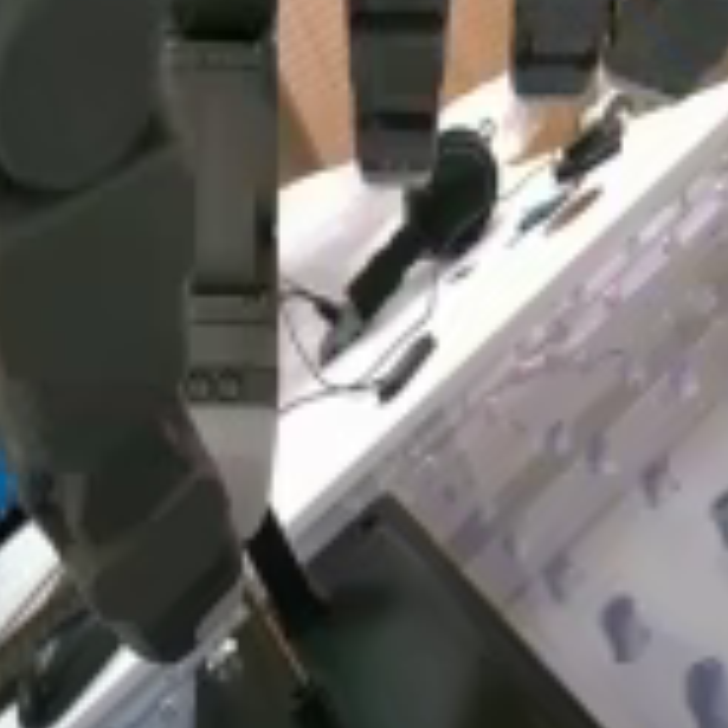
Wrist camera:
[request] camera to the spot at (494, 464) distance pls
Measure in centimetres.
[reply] 22.8 cm.
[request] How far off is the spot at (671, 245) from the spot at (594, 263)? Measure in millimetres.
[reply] 347 mm.
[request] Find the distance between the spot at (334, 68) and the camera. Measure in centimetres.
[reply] 239.9 cm.
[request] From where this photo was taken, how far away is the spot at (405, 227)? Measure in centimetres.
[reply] 95.4 cm.
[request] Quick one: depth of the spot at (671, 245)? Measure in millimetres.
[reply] 268 mm.
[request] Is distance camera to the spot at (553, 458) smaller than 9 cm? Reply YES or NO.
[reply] NO.
